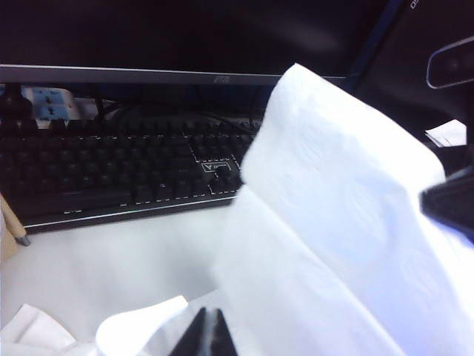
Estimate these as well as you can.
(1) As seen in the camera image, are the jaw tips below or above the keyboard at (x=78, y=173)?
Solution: Below
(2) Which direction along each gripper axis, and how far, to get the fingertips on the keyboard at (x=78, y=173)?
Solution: 6.7 inches left, 3.6 inches down, 9.9 inches forward
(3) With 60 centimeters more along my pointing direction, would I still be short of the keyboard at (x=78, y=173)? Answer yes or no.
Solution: No
